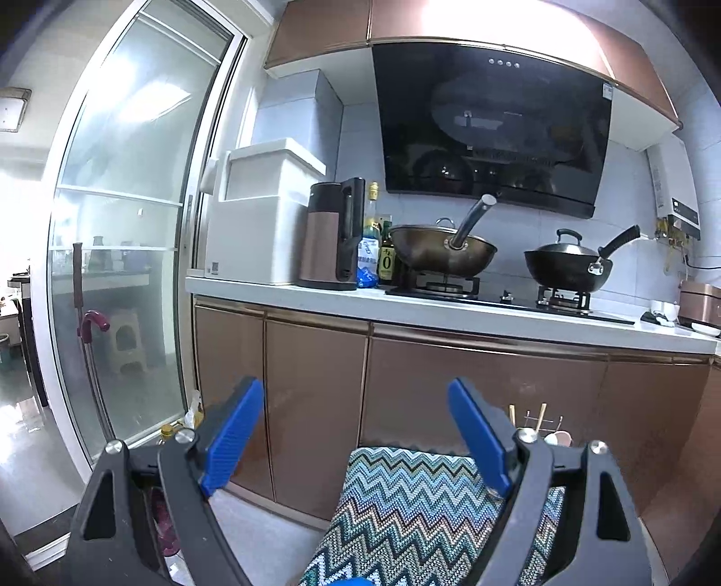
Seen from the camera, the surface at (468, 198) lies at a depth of 100 cm.
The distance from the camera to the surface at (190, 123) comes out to 74 cm.
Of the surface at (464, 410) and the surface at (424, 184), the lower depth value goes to the surface at (464, 410).
